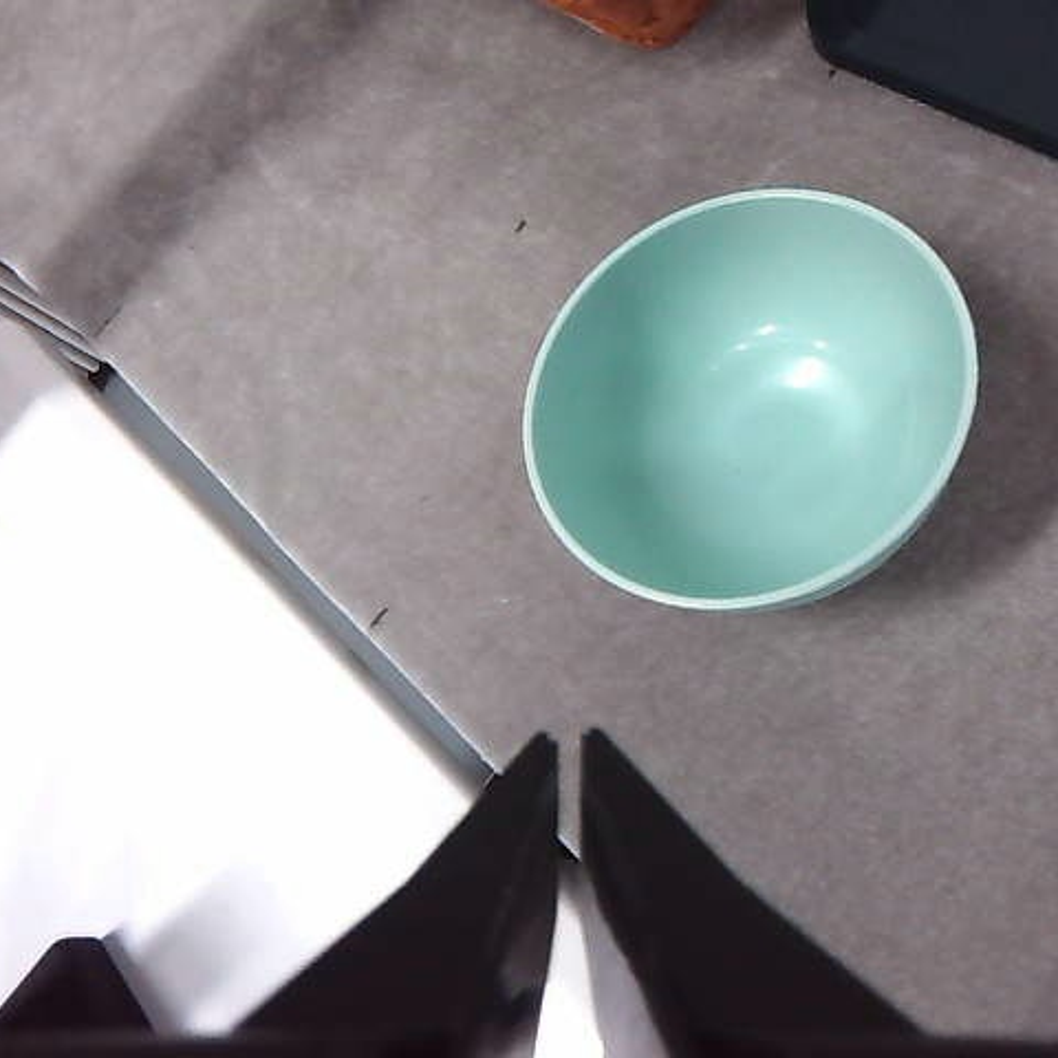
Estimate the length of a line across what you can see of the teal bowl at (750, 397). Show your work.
Real span: about 11.8 cm
Opposite edges: (525, 400), (977, 400)
Span in the image = 977 - 525 = 452 px
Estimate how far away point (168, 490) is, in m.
0.410
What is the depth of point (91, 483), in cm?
42.9
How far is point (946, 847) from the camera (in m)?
0.256
